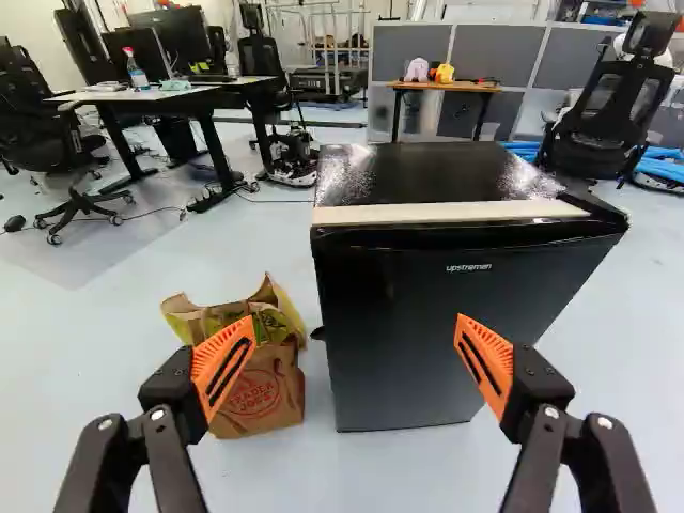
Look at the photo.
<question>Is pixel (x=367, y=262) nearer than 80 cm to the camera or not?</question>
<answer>yes</answer>
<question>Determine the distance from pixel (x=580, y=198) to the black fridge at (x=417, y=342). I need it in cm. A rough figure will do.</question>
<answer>37</answer>
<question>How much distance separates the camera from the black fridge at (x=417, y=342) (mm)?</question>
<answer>511</answer>
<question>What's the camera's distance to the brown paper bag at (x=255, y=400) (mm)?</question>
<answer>769</answer>
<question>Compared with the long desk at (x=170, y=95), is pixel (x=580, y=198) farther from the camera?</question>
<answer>no</answer>
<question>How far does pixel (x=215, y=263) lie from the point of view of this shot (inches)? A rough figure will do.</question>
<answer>59</answer>
